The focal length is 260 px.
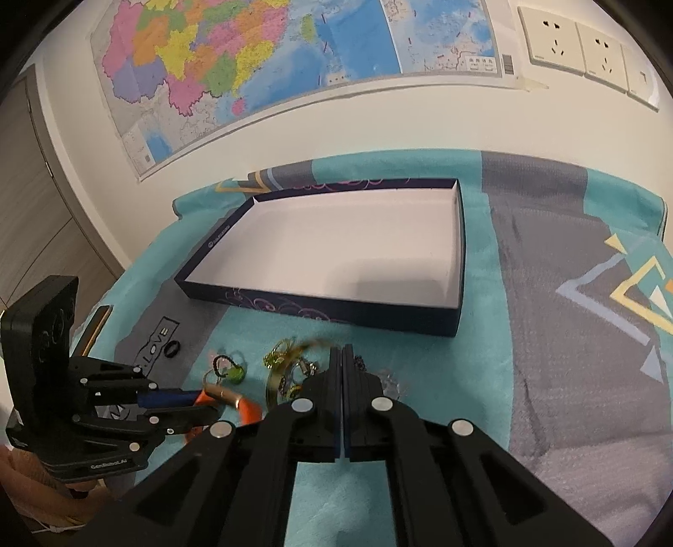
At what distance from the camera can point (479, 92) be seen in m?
0.215

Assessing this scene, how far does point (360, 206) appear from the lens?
30.3cm

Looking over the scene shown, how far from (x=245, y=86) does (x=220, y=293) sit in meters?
0.349

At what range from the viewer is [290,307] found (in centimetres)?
20.2

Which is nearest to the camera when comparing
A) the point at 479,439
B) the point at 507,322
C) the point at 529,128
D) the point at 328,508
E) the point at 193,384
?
the point at 479,439

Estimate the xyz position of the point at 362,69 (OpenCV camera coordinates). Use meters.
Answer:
(0.032, -0.295, 0.248)

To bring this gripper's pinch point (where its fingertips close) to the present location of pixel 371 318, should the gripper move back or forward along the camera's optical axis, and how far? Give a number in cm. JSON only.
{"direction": "forward", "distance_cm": 4.6}

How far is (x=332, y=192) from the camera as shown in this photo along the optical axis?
31.7 centimetres

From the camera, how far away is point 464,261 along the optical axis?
164 mm

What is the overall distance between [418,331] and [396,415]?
0.103 metres

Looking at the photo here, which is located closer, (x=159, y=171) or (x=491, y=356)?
(x=491, y=356)

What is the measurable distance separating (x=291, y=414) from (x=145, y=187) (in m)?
0.852

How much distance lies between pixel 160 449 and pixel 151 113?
2.175ft

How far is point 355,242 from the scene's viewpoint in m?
0.259

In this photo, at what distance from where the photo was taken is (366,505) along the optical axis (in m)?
0.103

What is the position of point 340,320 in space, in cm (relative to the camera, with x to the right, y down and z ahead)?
(0.2, 2.2, 19.0)

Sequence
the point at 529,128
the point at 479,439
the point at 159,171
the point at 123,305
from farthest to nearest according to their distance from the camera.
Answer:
the point at 159,171 → the point at 123,305 → the point at 529,128 → the point at 479,439

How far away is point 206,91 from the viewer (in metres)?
0.320

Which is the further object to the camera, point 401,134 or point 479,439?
point 401,134

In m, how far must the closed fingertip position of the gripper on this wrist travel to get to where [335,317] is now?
0.064

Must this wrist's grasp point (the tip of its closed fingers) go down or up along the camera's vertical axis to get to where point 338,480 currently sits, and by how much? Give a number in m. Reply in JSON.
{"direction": "down", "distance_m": 0.070}

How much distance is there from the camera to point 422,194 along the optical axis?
273 mm

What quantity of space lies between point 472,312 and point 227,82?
1.601ft

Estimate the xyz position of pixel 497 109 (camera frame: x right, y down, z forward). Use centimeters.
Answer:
(20.4, -23.2, 22.1)

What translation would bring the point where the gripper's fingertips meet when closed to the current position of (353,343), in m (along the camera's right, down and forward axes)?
(0.010, 0.001, 0.051)

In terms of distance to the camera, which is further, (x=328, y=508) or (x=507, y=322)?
(x=507, y=322)

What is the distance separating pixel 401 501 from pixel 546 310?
0.587 ft
